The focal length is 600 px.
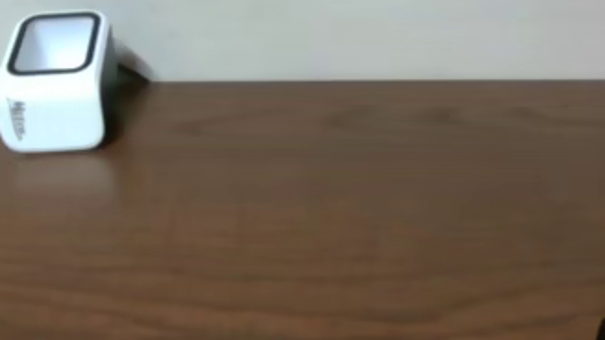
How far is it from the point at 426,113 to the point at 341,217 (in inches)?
7.10

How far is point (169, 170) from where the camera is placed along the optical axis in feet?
1.554

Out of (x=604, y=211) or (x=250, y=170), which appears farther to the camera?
(x=250, y=170)

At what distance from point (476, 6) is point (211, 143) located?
28.3 centimetres

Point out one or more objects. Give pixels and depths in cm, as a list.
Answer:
- scanner (56, 82): 47.7 cm

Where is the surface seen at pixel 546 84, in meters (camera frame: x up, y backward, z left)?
(0.085, -0.606, -0.240)

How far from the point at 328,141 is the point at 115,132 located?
19.1 centimetres

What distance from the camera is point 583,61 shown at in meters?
0.599

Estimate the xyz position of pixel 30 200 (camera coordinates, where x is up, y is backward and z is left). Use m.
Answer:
(-0.023, -0.438, 0.204)

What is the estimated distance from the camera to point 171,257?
0.380 m

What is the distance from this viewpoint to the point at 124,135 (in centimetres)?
52.5

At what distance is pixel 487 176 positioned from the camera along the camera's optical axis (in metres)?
0.462

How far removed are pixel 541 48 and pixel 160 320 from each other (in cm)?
45.3

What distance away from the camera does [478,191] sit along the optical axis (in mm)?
444

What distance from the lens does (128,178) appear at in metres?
0.463

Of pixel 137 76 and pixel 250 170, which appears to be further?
pixel 137 76

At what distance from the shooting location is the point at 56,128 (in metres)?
0.488

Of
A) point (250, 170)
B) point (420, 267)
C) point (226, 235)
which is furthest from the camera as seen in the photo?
point (250, 170)
